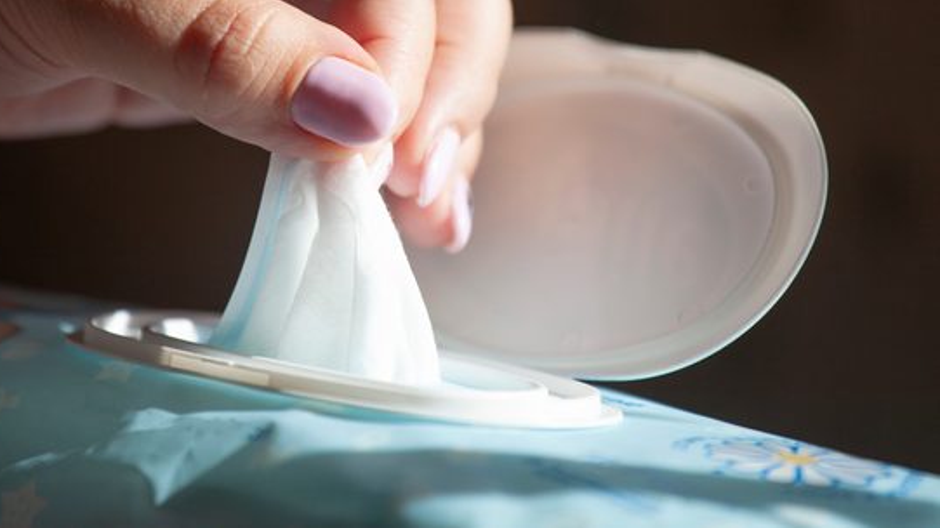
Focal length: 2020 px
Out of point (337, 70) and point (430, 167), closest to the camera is point (337, 70).
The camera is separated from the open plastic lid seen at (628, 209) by 0.341 m.
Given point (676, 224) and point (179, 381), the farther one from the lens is point (676, 224).
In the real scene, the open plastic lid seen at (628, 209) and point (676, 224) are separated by 0.010 m, point to point.
